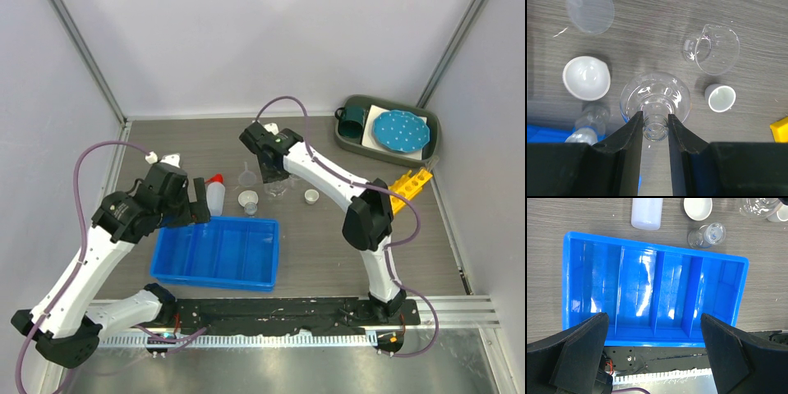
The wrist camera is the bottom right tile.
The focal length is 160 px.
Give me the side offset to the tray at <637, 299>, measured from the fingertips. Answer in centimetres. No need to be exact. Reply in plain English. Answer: 4 centimetres to the left to line up with the tray at <637, 299>.
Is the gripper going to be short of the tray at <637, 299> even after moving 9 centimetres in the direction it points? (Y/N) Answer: Y
